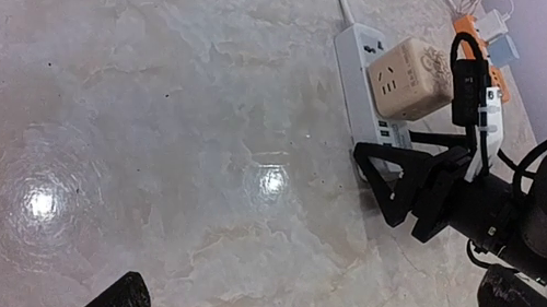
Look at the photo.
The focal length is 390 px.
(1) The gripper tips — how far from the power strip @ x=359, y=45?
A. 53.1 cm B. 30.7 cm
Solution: B.
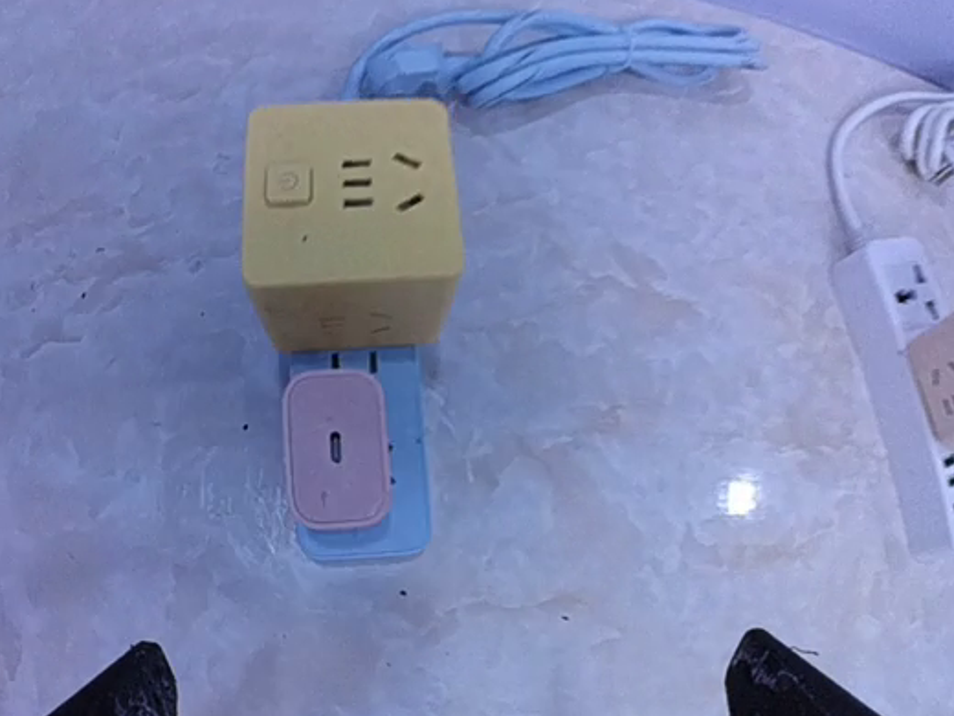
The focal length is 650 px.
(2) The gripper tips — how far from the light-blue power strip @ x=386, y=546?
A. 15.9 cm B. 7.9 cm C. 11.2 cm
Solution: C.
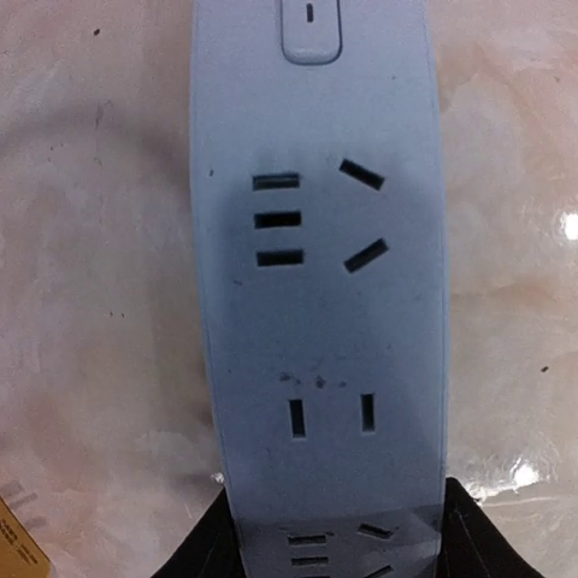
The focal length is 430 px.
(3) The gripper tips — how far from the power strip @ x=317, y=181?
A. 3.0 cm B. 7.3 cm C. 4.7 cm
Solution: B.
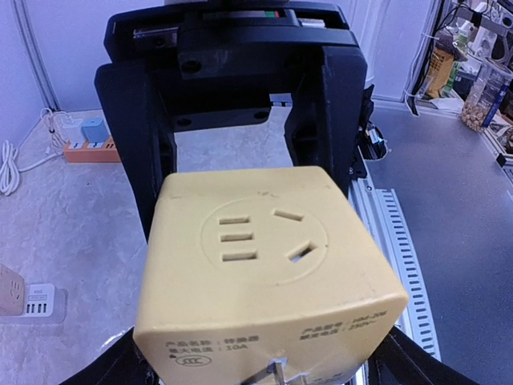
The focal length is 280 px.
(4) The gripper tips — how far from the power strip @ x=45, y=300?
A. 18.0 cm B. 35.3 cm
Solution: B.
